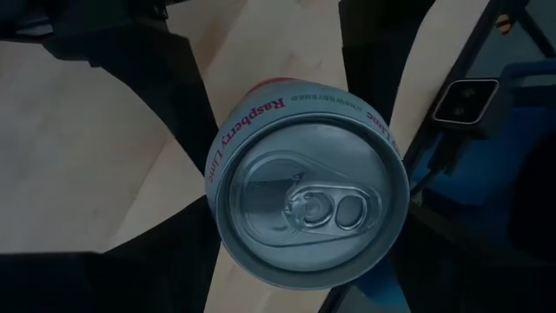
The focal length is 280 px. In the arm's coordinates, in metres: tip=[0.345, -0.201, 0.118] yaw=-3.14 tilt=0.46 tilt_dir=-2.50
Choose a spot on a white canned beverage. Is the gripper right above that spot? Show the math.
White canned beverage: pixel (307, 186)
Going straight down, the gripper lands at: (306, 208)
Error right in the picture ≈ -0.012 m
Error up in the picture ≈ 0.014 m
Picture right, in the arm's axes = (cos(yaw), sin(yaw)) = (cos(-3.14), sin(-3.14)) = (-1.000, -0.002)
Picture up, in the arm's axes = (-sin(yaw), cos(yaw)) = (0.002, -1.000)
Move = error right × picture right + error up × picture up = -0.012 × (-1.000, -0.002) + 0.014 × (0.002, -1.000) = (0.012, -0.014) m
Target = tip + move = (0.345, -0.201) + (0.012, -0.014) = (0.357, -0.215) m
Distance to move = √(0.012² + (-0.014)²) = 0.018 m
Lined up (within 0.02 m)? 0.018 < 0.02, so yes
